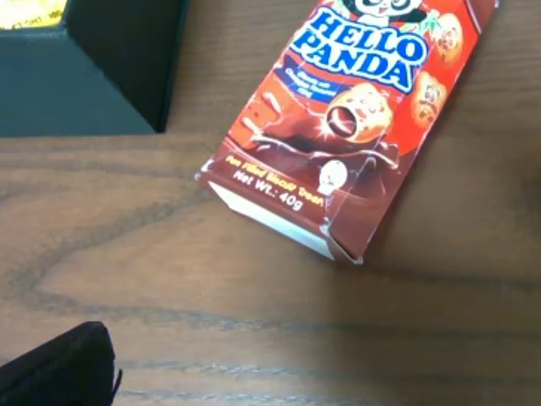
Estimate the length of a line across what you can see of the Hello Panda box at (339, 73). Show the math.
Physical size ≈ 6.9 cm
Edges: (287, 46), (434, 124)
Size in pixels = √((434 − 287)² + (124 − 46)²) = 166 px
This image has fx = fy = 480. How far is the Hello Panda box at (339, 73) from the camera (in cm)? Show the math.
Distance = focal length × physical size / size in pixels = 480 × 6.9 / 166 = 20.0 cm
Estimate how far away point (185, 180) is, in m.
0.227
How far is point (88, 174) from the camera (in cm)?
23.2
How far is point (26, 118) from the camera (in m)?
0.223
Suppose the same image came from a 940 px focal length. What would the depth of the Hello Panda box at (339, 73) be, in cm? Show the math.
Distance = focal length × physical size / size in pixels = 940 × 6.9 / 166 = 39.1 cm
